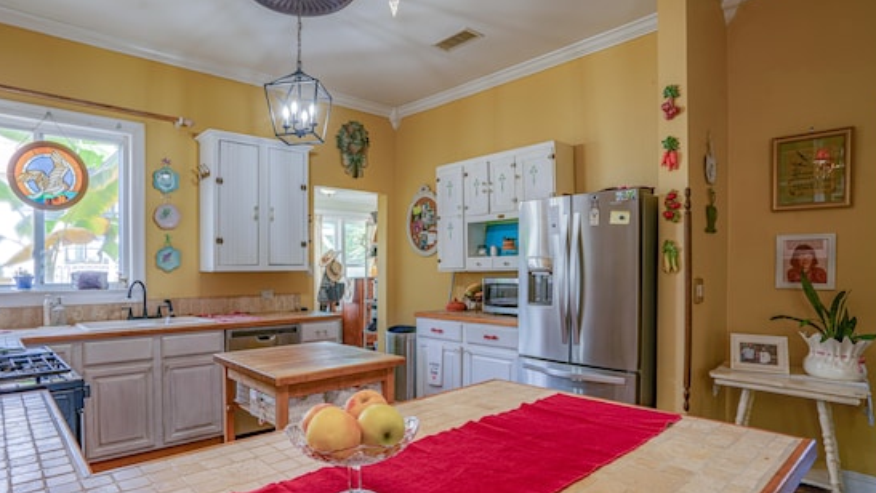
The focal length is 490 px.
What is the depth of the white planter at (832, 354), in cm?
242.0
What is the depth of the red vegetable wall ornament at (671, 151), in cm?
263.7
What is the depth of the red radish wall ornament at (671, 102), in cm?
261.3
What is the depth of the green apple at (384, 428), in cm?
78.7
